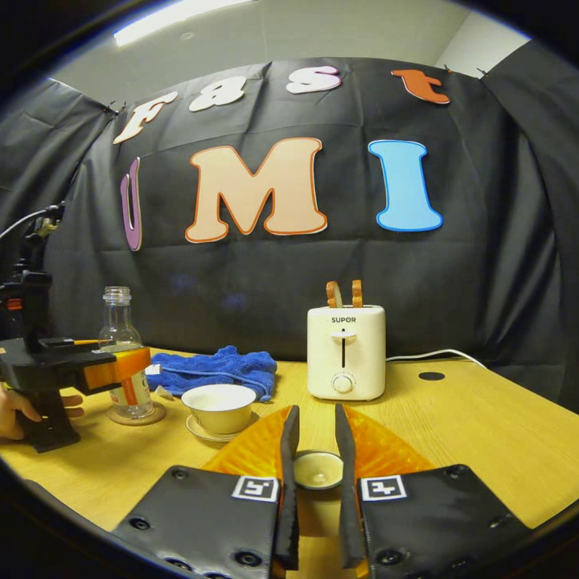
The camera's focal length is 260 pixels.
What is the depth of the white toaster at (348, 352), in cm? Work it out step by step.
True size ≈ 12.6 cm
Opposite edges: (306, 352), (385, 352)
Apparent size = 385 − 306 = 79 px
Depth = focal length × true size ÷ apparent size = 260 × 12.6 ÷ 79 = 41.5 cm
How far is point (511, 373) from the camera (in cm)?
54.6
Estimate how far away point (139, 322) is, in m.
0.690
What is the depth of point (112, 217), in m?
0.661
